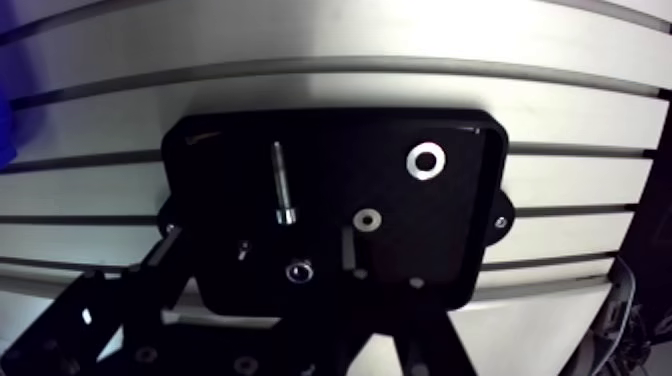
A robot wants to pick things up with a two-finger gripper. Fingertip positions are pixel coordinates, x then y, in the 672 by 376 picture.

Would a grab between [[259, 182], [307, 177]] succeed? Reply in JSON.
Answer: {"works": true}

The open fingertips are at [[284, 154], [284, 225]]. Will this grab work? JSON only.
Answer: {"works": false, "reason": "finger_hits_object"}

